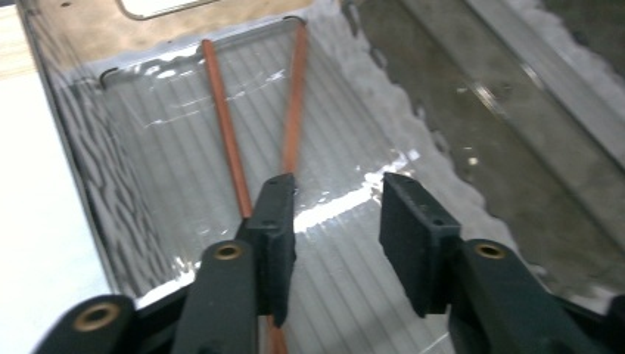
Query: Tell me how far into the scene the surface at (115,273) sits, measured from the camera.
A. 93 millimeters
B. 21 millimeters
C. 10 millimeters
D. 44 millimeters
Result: A
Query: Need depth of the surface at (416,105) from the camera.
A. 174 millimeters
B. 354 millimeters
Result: A
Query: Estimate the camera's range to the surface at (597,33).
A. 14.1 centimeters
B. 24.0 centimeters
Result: B
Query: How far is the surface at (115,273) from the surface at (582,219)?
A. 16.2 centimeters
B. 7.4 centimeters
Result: A
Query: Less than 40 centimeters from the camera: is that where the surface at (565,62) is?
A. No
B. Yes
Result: B
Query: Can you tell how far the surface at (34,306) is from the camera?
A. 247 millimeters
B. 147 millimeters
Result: B
